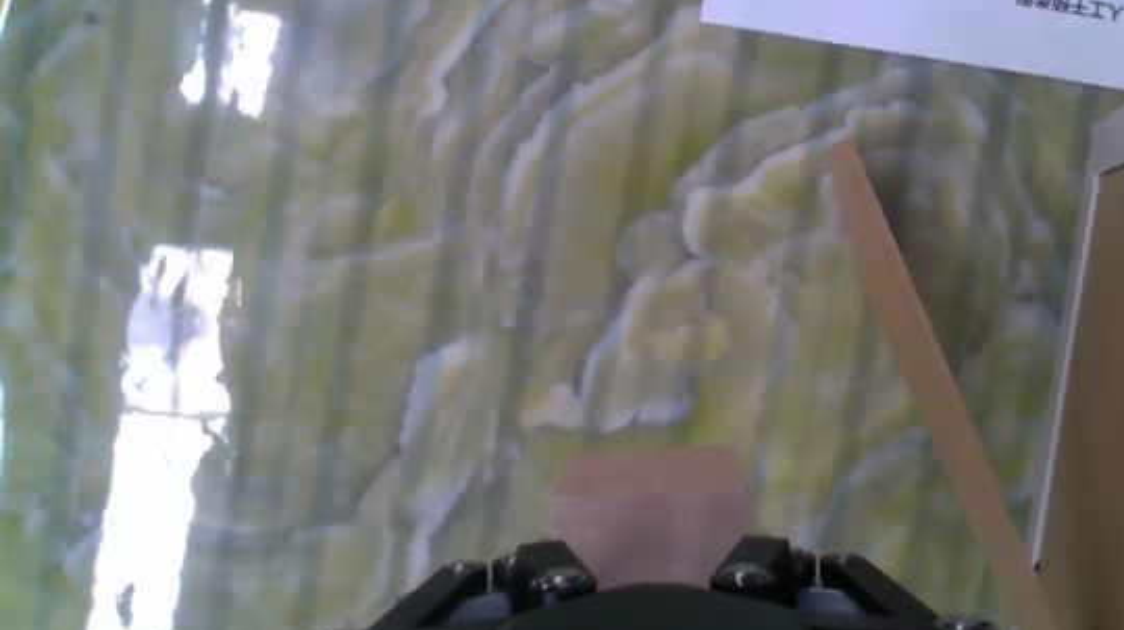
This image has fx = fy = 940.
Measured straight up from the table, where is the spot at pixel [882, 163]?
0.0 centimetres.
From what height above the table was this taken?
43.2 centimetres.
